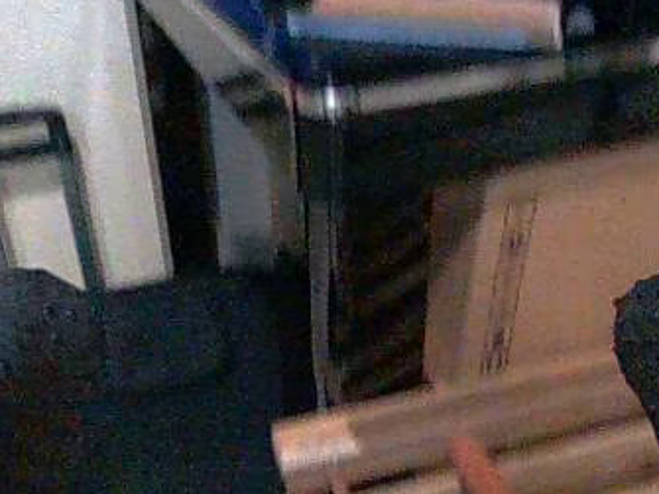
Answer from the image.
Query: distance camera the cardboard box seen at (646, 250)
Use inches.
Result: 23.3
Query: Estimate the distance from the camera to the spot at (128, 126). Use inches.
Result: 42.7
Query: From the camera, how far is the spot at (166, 123) in inches?
Result: 41.2
